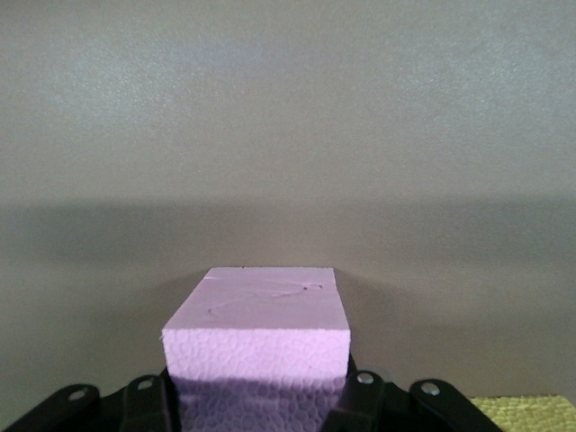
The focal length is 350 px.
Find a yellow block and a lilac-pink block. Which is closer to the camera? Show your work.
Yellow block: at (525, 413), depth ~ 16.7 cm
Lilac-pink block: at (256, 342), depth ~ 11.2 cm
Compare the depths: 11.2 < 16.7
Answer: lilac-pink block
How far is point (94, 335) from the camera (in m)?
0.183
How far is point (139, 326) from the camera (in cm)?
18.1
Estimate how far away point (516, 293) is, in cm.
16.6
